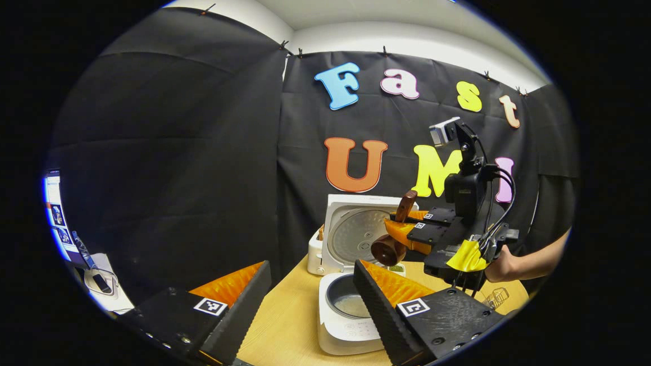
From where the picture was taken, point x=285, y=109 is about 90.6 cm away.
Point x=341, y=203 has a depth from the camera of 38.0 cm.
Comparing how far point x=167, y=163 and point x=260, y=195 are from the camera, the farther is point x=260, y=195.
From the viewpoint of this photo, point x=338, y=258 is 44.8 cm away.
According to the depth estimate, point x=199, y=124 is 53.0 cm from the camera.
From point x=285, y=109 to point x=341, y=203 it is 78.1 cm.
